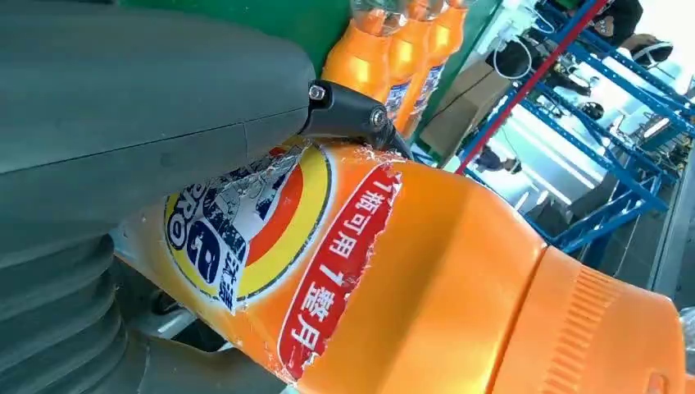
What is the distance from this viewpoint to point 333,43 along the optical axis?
399 mm
